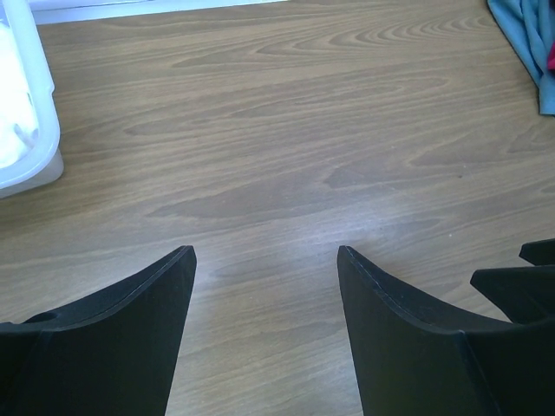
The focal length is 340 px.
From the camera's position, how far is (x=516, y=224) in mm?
399

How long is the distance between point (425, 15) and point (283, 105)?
0.785 ft

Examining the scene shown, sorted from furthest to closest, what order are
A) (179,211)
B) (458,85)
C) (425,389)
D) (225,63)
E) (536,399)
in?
(458,85) > (225,63) > (179,211) > (425,389) > (536,399)

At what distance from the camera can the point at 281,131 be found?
0.381 metres

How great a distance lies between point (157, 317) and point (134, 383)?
0.067 feet

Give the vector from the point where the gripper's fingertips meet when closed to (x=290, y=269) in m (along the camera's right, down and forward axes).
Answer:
(0.018, 0.040, 0.203)

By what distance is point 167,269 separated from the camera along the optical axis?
11.5cm

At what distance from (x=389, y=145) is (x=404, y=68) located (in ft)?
0.355

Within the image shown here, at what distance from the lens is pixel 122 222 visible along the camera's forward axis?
13.32 inches

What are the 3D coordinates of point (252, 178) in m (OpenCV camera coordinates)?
(-0.029, -0.037, 0.366)

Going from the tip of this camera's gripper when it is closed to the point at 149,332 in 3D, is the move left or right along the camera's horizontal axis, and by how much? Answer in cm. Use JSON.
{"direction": "left", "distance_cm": 3.2}

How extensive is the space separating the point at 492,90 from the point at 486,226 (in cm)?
18.1

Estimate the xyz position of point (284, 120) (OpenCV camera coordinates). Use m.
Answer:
(0.005, -0.104, 0.385)

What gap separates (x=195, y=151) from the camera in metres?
0.363

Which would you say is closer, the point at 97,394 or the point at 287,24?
the point at 97,394

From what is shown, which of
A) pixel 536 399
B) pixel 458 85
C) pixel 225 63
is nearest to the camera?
pixel 536 399

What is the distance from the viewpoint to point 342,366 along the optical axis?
340mm

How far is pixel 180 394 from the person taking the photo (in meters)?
0.315

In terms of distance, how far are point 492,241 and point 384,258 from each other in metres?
0.135

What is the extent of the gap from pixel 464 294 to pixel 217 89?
35.7 cm

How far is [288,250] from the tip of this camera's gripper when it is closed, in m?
0.208

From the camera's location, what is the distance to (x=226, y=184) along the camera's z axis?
361 millimetres

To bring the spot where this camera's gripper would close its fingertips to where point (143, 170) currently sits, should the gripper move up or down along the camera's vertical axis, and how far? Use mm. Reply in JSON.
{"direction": "up", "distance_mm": 62}

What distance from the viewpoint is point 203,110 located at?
37.4 centimetres

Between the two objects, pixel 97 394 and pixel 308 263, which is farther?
pixel 308 263

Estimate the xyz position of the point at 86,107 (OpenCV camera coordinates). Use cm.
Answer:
(-20.5, -11.1, 35.6)

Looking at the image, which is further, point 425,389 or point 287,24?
point 287,24
